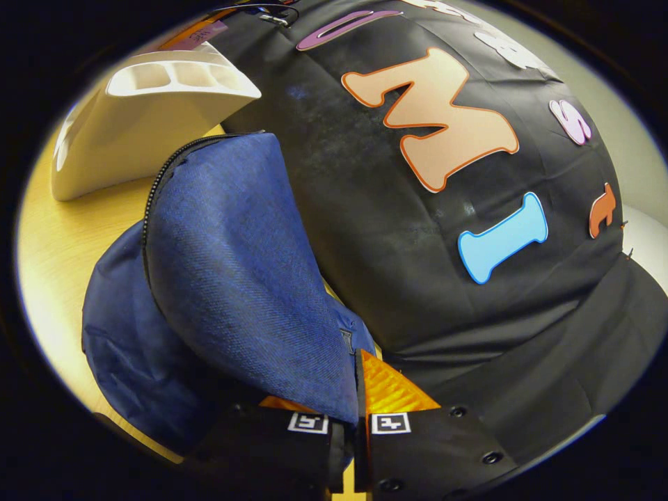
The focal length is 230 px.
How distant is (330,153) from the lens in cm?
45.4

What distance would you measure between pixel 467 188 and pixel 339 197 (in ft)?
0.975

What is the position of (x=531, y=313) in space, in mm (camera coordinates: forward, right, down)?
(475, 629, 227)

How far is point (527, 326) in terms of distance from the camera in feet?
1.597

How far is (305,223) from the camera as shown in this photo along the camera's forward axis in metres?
0.518

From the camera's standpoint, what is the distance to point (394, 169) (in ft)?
1.447

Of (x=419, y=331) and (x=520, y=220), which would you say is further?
(x=419, y=331)

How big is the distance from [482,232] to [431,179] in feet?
0.623

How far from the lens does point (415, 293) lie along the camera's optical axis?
1.719ft

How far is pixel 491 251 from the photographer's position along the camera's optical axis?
1.492 feet

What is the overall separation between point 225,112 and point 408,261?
487 mm

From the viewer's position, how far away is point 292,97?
16.53 inches

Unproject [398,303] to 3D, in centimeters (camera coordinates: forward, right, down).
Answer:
(54.0, 16.4, 15.3)

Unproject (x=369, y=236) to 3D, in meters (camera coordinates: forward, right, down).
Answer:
(0.501, 0.080, -0.035)

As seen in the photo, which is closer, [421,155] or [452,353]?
[421,155]

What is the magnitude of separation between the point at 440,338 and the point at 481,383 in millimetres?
301

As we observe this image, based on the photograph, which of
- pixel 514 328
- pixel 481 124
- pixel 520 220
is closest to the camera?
pixel 481 124

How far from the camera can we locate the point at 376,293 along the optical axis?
54.2 cm

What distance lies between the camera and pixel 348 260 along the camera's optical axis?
0.528 m

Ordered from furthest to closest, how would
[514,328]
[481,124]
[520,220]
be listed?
1. [514,328]
2. [520,220]
3. [481,124]

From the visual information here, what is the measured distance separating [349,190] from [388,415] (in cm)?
46.9

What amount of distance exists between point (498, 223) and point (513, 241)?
0.074m

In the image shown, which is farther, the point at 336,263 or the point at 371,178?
the point at 336,263
